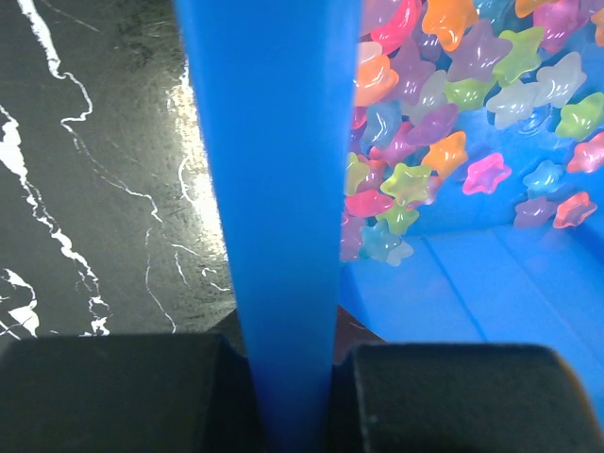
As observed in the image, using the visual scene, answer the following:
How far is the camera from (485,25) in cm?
13.4

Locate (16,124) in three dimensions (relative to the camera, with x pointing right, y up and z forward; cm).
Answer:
(-14.0, 5.2, 17.8)

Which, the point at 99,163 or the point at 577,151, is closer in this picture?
the point at 577,151

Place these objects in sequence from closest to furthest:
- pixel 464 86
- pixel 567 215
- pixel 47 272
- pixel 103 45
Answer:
pixel 464 86 → pixel 103 45 → pixel 567 215 → pixel 47 272

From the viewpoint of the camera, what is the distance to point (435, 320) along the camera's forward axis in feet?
0.507

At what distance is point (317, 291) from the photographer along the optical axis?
0.045 m

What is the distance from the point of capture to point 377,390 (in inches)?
1.20

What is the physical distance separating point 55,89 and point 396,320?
19.1 cm

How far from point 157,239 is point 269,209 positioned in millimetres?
198

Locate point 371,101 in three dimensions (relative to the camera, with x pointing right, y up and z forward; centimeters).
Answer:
(2.6, 5.0, 14.2)

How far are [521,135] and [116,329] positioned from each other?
0.261 metres

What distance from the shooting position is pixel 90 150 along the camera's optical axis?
7.44 inches

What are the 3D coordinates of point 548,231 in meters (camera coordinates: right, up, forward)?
(0.128, -0.001, 0.191)

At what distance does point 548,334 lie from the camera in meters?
0.150

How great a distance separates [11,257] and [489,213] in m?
0.265

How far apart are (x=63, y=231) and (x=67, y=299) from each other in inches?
1.93

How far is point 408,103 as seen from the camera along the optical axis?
0.145 meters

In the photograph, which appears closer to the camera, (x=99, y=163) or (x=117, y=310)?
(x=99, y=163)

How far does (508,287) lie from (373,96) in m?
0.104

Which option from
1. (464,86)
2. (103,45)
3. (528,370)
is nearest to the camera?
(528,370)

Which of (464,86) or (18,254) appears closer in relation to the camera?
(464,86)

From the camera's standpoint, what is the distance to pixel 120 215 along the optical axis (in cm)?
20.8

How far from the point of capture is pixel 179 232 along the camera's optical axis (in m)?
0.218
